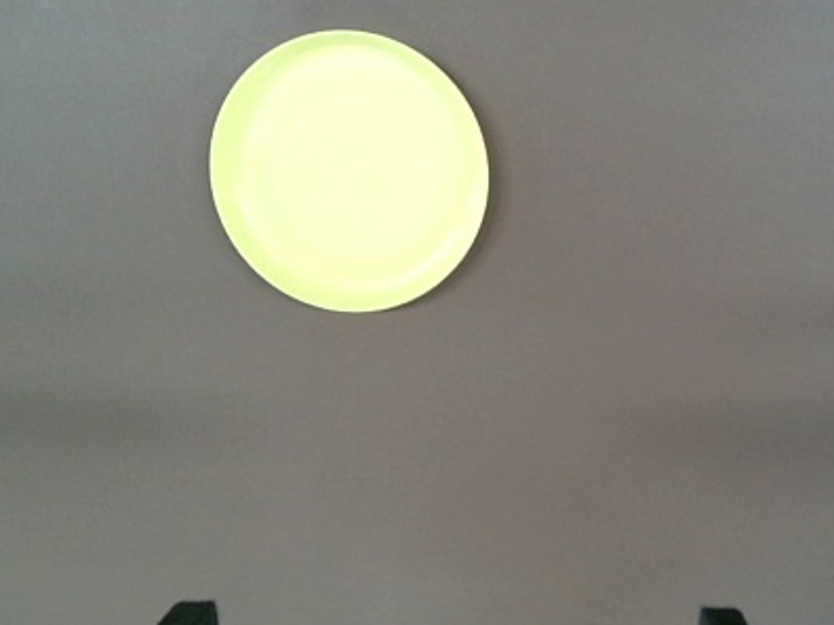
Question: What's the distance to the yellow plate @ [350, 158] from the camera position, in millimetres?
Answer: 553mm.

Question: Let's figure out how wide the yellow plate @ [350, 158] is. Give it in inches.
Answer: 7.3in.

